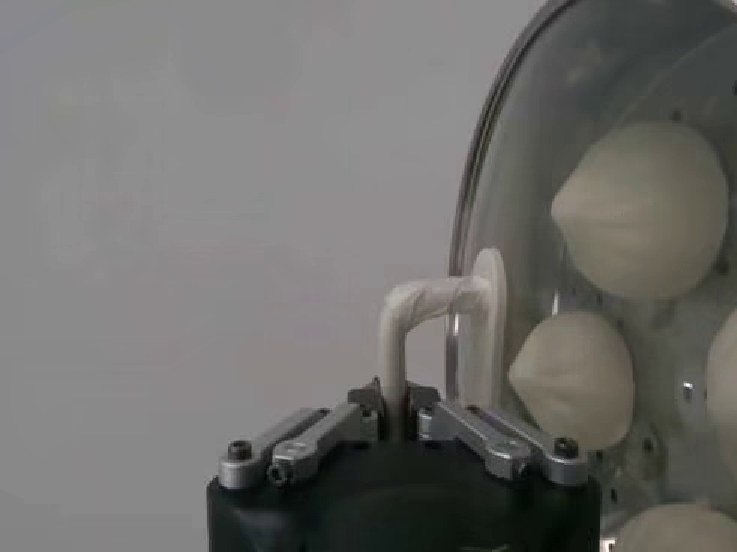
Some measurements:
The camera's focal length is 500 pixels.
The range from the camera to the spot at pixel x=249, y=290 is 19 inches.
The spot at pixel x=225, y=137 sits 19 inches from the camera.
Relative to the camera, the spot at pixel x=138, y=165 sits at a depth of 18 inches.
Between the spot at pixel x=571, y=224 and the spot at pixel x=515, y=21, the nearer to the camera turns out to be the spot at pixel x=571, y=224.
